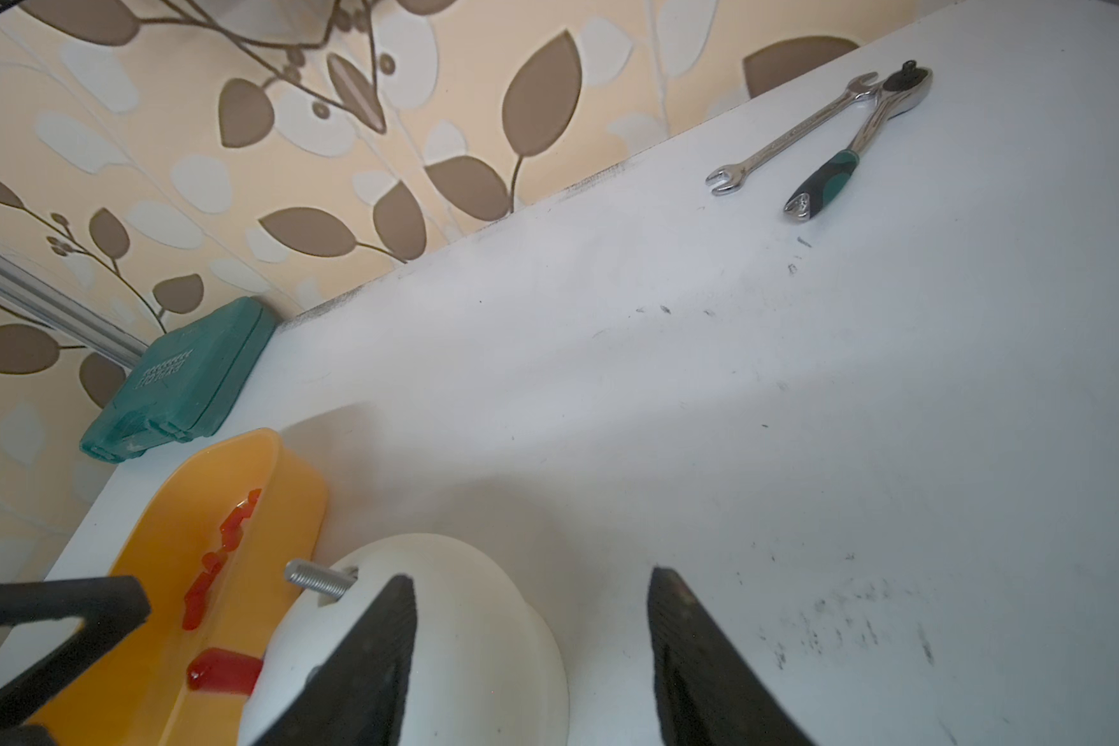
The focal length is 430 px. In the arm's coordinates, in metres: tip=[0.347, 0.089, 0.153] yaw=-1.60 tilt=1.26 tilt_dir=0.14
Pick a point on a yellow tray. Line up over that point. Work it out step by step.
Yellow tray: pixel (130, 702)
Where the gripper would land: (680, 693)
Error right in the image ≈ -0.412 m
Error up in the image ≈ 0.011 m (as if seen from straight overhead; perspective puts the point's pixel below the landing spot)
Image right, in the arm's axes = (cos(yaw), sin(yaw)) = (cos(-1.60), sin(-1.60)) = (-0.029, -1.000)
Image up, in the arm's axes = (-sin(yaw), cos(yaw)) = (1.000, -0.029)
Move = error right · image right + error up · image up = -0.412 · (-0.029, -1.000) + 0.011 · (1.000, -0.029) = (0.023, 0.412) m
Goal = tip + move = (0.347, 0.089) + (0.023, 0.412) = (0.370, 0.501) m
Distance to move = √(0.023² + 0.412²) = 0.413 m
Lined up already (within 0.02 m)? 0.413 ≥ 0.02, so no
